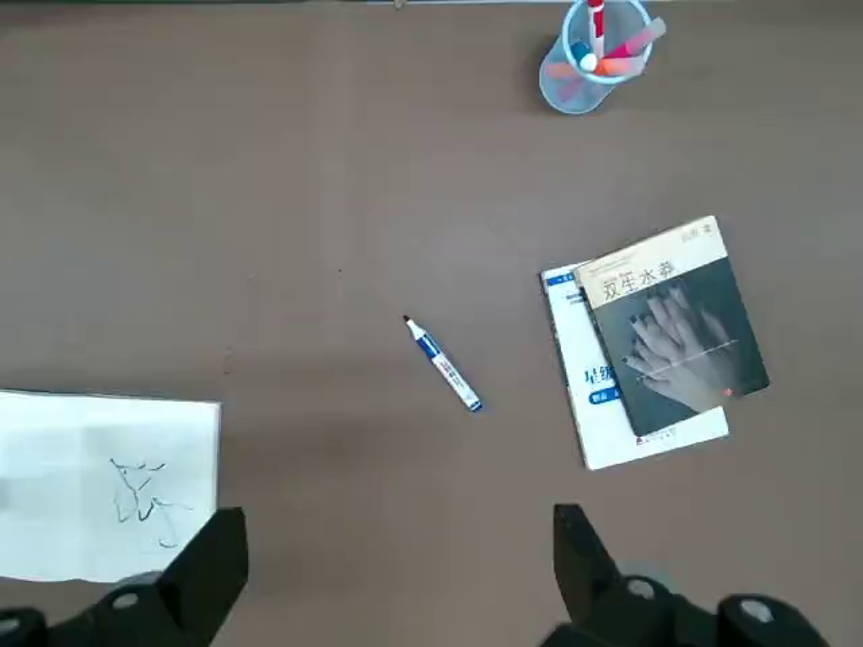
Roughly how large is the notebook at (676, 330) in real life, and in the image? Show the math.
True span ≈ 21.1 cm
Edge pixels: (644, 241), (706, 412)
Apparent span = √((706 - 644)² + (412 - 241)²) = 182 px
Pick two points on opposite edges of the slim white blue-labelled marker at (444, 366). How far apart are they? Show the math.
True span ≈ 13.7 cm
Edge pixels: (405, 315), (478, 410)
Apparent span = √((478 - 405)² + (410 - 315)²) = 120 px
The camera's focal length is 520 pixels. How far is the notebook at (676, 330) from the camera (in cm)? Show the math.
Depth = focal length · true span / apparent span = 520 · 21.1 / 182 = 60.3 cm
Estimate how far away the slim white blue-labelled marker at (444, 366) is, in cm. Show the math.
Depth = focal length · true span / apparent span = 520 · 13.7 / 120 = 59.4 cm
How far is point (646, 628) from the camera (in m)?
0.084
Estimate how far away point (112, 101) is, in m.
0.577
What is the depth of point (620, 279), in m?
0.583
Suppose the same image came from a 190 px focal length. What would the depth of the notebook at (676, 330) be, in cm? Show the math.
Depth = focal length · true span / apparent span = 190 · 21.1 / 182 = 22.0 cm
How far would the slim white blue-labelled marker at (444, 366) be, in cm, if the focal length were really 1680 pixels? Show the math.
Depth = focal length · true span / apparent span = 1680 · 13.7 / 120 = 191.8 cm
